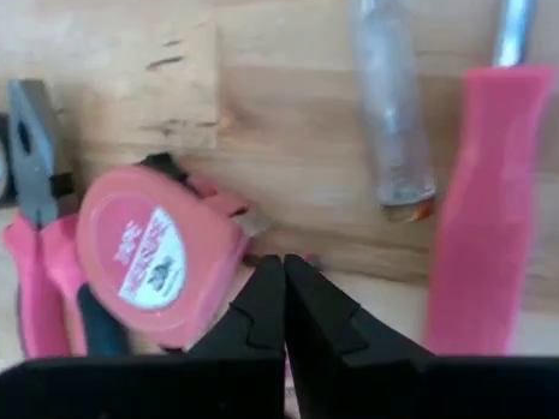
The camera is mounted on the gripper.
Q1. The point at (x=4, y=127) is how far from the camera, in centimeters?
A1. About 15.7 centimeters.

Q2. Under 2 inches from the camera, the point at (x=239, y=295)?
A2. No.

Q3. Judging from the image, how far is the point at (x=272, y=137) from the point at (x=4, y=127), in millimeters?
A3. It comes to 122 millimeters.

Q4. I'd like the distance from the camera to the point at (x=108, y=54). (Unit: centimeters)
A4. That's 13.8 centimeters.

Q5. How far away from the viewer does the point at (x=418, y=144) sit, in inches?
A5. Approximately 4.2 inches.

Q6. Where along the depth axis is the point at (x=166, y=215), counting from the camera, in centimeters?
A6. Its depth is about 11.7 centimeters.

